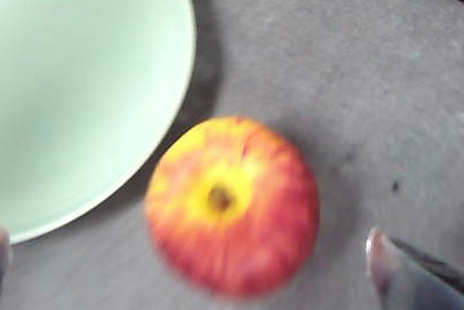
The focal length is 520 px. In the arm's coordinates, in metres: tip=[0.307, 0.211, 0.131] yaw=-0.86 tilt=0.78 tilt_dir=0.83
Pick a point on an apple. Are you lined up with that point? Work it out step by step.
Apple: pixel (231, 206)
Going straight down, the gripper lands at: (210, 279)
Gap right in the image ≈ 0.009 m
Gap up in the image ≈ 0.027 m
Image right, in the arm's axes = (cos(yaw), sin(yaw)) = (cos(-0.86), sin(-0.86)) = (0.652, -0.758)
Image up, in the arm's axes = (-sin(yaw), cos(yaw)) = (0.758, 0.652)
Move = gap right * image right + gap up * image up = 0.009 * (0.652, -0.758) + 0.027 * (0.758, 0.652) = (0.026, 0.011) m
New position = tip + move = (0.307, 0.211) + (0.026, 0.011) = (0.333, 0.222) m
Length of the move = sqrt(0.026^2 + 0.011^2) = 0.028 m
Lined up (within 0.02 m)? 0.028 >= 0.02, so no
